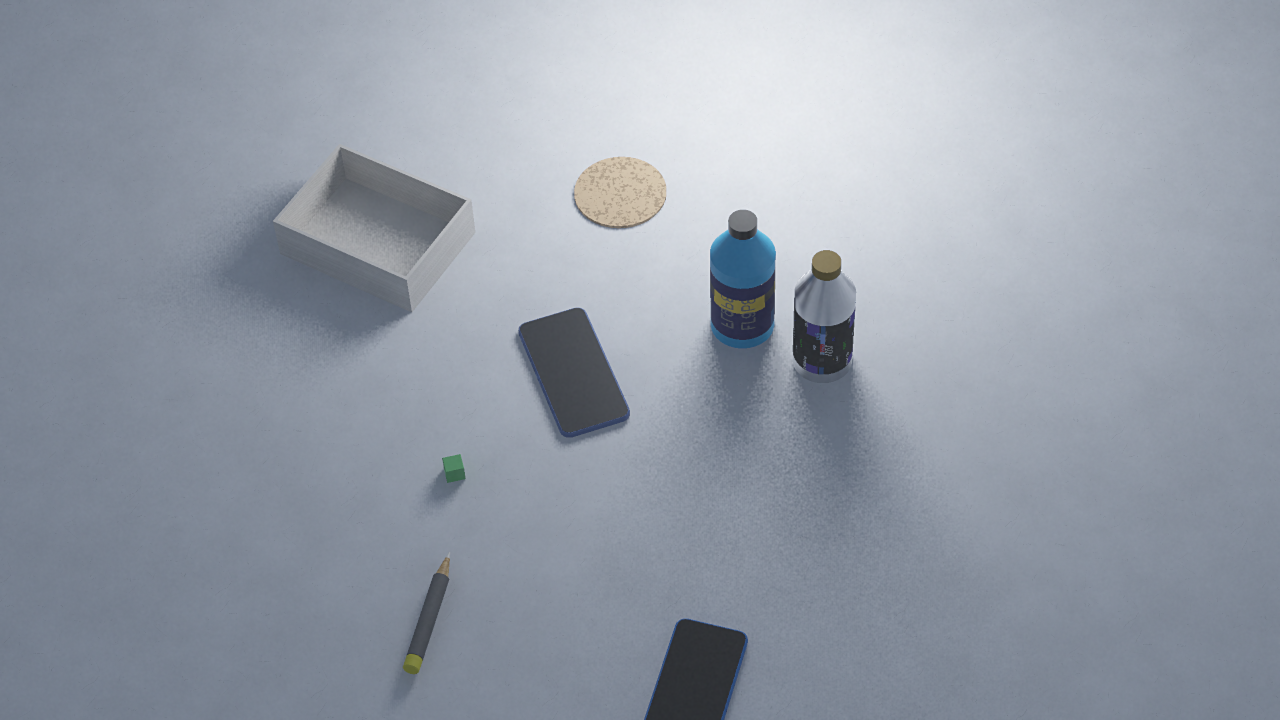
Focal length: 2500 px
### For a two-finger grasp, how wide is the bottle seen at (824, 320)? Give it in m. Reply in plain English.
The bottle seen at (824, 320) measures 0.06 m across.

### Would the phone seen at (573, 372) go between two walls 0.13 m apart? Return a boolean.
true

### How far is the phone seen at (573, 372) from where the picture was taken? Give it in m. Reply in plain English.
The phone seen at (573, 372) is at a depth of 2.63 m.

